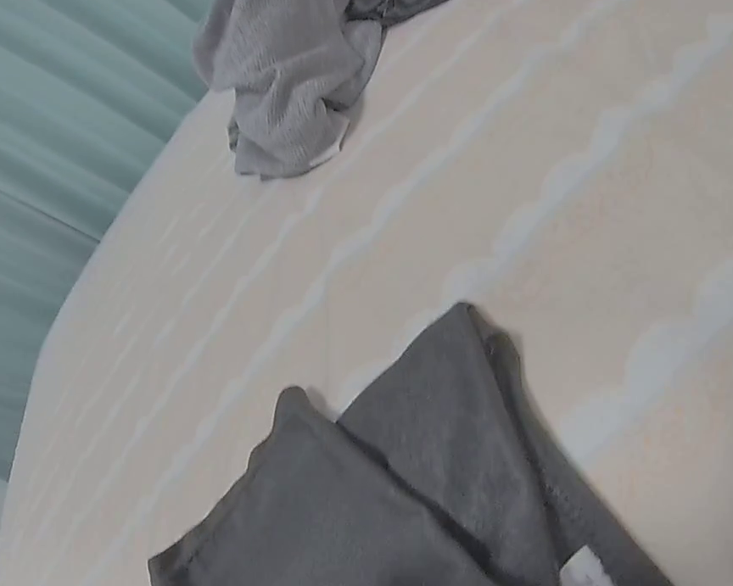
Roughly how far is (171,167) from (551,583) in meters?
0.92

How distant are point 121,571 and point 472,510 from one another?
270 millimetres

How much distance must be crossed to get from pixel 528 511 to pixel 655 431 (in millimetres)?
41

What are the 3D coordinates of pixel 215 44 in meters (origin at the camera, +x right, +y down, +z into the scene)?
(-0.126, -0.219, 0.363)

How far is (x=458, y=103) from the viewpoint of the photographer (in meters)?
0.24

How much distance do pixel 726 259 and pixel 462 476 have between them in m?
0.10

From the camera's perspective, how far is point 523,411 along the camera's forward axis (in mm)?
124

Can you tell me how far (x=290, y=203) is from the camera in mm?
320

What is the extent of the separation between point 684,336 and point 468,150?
139 millimetres

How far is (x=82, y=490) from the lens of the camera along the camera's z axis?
0.37 metres

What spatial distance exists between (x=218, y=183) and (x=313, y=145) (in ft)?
0.73

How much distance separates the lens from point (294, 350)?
0.732 feet

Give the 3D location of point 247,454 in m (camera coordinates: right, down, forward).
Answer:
(-0.060, 0.078, 0.205)

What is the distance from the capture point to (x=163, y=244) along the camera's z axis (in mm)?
543

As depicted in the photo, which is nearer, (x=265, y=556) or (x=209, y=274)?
(x=265, y=556)

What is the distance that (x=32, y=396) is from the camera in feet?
3.35

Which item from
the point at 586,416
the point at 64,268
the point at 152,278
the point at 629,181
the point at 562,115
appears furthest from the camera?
the point at 64,268

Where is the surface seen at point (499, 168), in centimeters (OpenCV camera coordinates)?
(5.8, -5.7, 19.5)

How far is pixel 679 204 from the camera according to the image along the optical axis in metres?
0.13

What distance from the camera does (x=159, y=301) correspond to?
1.431 ft

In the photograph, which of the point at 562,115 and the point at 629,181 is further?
the point at 562,115

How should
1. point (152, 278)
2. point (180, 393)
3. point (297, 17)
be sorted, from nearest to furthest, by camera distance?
point (180, 393)
point (297, 17)
point (152, 278)

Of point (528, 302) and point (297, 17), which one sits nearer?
point (528, 302)
